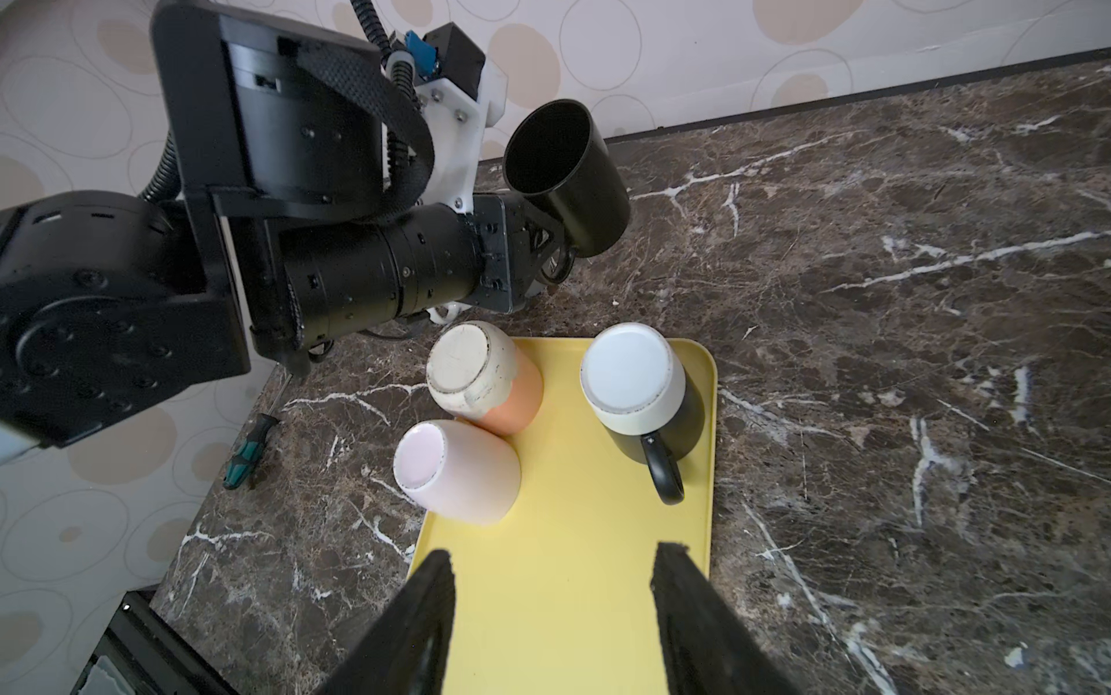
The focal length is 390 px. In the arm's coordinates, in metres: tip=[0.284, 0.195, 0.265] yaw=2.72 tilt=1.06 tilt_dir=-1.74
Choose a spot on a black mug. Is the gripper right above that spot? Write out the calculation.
Black mug: pixel (577, 187)
Where the gripper would land: (687, 580)
Offset right in the image ≈ -0.016 m
Offset up in the image ≈ 0.237 m
Image right, in the arm's axes = (cos(yaw), sin(yaw)) = (cos(2.72), sin(2.72)) = (-0.912, 0.409)
Image up, in the arm's axes = (-sin(yaw), cos(yaw)) = (-0.409, -0.912)
Move = offset right · image right + offset up · image up = -0.016 · (-0.912, 0.409) + 0.237 · (-0.409, -0.912) = (-0.082, -0.223) m
Goal = tip + move = (0.284, 0.195) + (-0.082, -0.223) = (0.202, -0.028) m
Distance to move = √((-0.082)² + (-0.223)²) = 0.238 m
Lined up (within 0.02 m)? 0.238 ≥ 0.02, so no
